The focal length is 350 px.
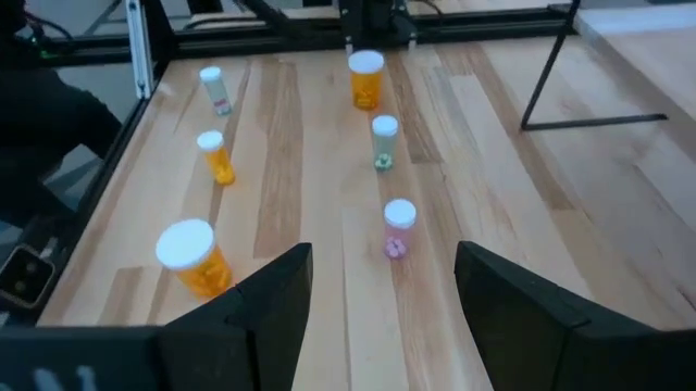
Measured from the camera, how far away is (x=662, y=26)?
32.3 centimetres

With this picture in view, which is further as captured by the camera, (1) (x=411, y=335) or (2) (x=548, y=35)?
(2) (x=548, y=35)

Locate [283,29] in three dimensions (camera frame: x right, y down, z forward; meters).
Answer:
(-0.116, -0.278, 0.583)

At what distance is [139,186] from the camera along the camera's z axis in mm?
413

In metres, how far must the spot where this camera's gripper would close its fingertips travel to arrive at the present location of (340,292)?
0.225

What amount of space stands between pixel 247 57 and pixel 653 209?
607 millimetres

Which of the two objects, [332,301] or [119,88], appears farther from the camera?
[119,88]

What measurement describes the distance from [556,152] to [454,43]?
28.7 centimetres

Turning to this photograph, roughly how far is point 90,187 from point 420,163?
38.8cm

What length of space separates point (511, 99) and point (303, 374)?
0.447 metres

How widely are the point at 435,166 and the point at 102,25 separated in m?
0.649

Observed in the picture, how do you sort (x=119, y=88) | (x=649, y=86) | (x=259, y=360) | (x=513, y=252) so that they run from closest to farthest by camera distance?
(x=259, y=360) → (x=649, y=86) → (x=513, y=252) → (x=119, y=88)

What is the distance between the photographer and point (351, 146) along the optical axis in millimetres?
449

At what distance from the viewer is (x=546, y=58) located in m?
0.572

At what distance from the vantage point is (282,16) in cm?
57.3

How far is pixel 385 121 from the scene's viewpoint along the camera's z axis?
38.2cm

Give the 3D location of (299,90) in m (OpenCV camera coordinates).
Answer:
(-0.081, -0.161, 0.533)

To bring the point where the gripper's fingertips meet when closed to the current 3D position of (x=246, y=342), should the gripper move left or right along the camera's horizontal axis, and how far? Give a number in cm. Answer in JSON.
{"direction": "left", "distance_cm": 2.8}

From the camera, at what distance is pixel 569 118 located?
472 millimetres

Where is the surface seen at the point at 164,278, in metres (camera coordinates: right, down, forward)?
(-0.180, 0.078, 0.335)

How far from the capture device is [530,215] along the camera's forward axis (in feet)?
1.218

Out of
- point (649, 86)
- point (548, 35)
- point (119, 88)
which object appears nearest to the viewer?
point (649, 86)

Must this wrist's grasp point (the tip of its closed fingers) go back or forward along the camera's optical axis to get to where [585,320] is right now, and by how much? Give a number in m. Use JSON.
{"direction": "back", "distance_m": 0.049}

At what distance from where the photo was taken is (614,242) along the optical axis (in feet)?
1.138

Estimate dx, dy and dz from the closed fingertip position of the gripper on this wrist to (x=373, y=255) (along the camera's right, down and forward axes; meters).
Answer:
(0.009, 0.039, 0.237)

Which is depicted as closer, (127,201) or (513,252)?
(513,252)

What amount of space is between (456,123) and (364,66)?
14.2cm
